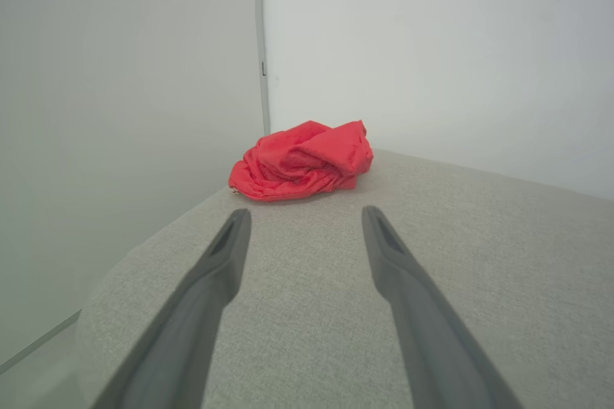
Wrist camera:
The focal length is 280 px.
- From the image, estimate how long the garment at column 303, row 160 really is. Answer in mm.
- 196 mm
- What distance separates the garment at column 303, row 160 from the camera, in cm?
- 35.4 cm
